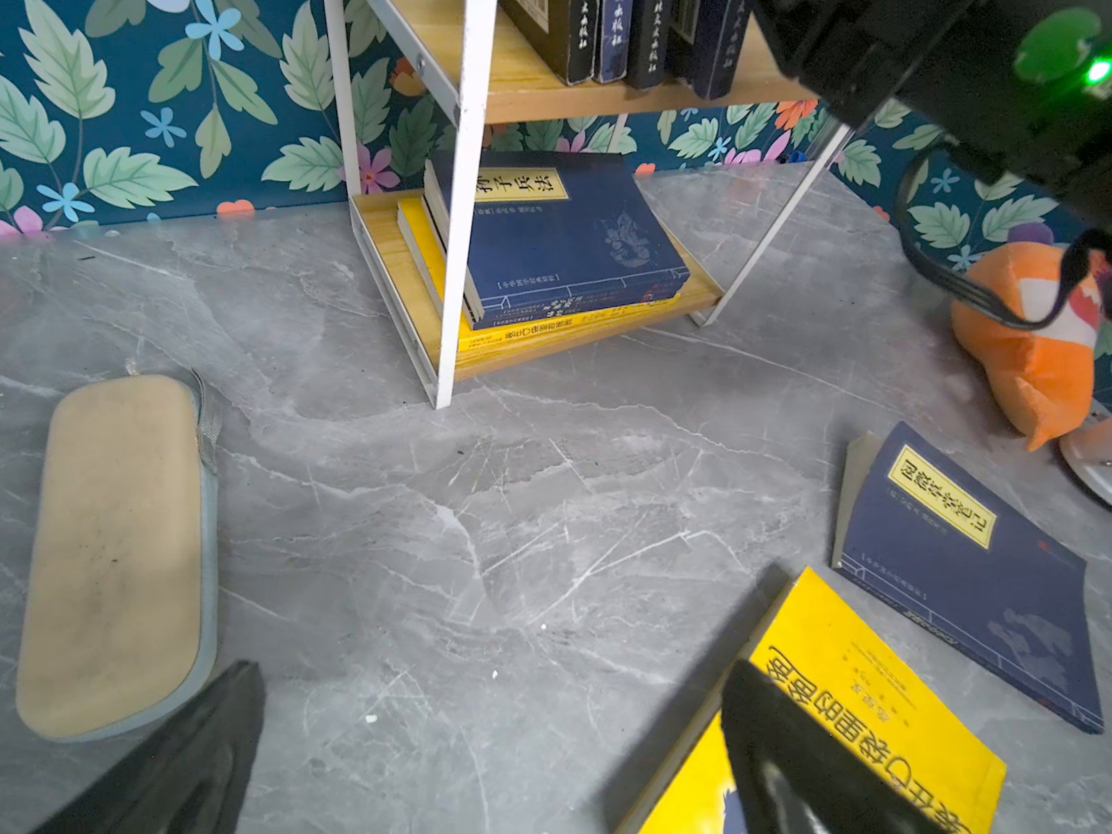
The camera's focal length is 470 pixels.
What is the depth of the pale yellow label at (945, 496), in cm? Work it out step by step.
Physical span: about 9.1 cm
Edges: (896, 459), (992, 533)
Span in the image = sqrt((992 - 896)^2 + (533 - 459)^2) = 121 px
Distance = focal length * physical span / span in the image = 470 * 9.1 / 121 = 35.3 cm
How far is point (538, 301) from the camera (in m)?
0.33
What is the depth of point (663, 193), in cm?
58.8
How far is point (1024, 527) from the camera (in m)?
0.37
